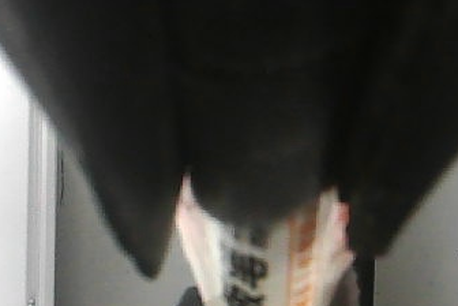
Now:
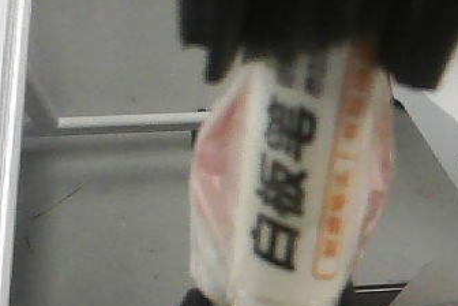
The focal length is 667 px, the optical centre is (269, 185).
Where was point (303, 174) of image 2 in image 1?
moved
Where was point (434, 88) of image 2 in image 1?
moved
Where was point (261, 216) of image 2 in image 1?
moved
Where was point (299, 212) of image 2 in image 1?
moved
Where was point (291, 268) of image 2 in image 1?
moved
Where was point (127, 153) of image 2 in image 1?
out of view
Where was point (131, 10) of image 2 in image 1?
out of view
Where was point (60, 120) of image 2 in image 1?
out of view
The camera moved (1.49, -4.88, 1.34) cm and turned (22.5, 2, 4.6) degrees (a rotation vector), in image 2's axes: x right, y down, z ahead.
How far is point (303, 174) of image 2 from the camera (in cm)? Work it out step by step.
Match in image 1: it moved, so can't triangulate
Estimated depth ~ 8.1 cm
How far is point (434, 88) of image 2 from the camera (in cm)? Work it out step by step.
Match in image 1: it moved, so can't triangulate
Estimated depth ~ 7.9 cm
